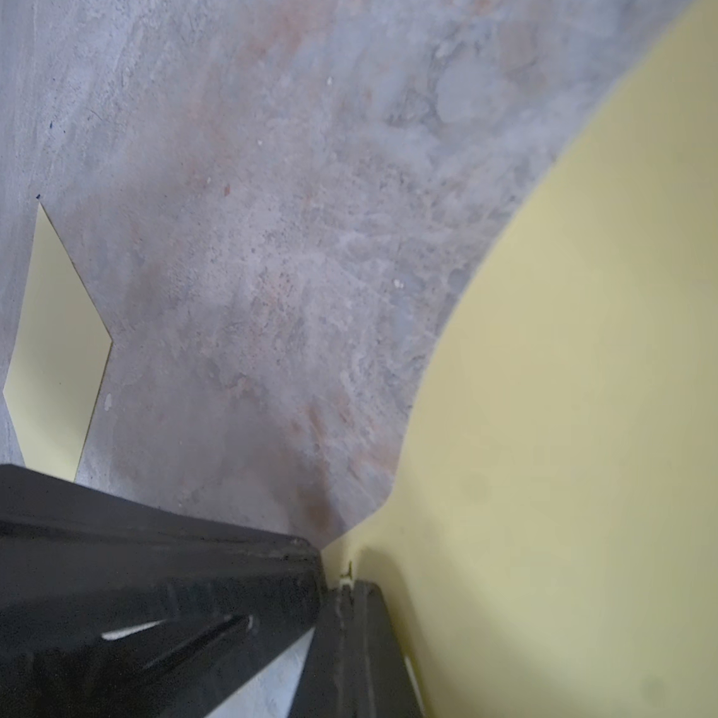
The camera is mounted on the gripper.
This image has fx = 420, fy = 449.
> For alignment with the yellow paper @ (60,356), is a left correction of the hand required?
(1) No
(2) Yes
2
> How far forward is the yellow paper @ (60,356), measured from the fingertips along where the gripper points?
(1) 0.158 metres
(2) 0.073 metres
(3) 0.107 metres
1
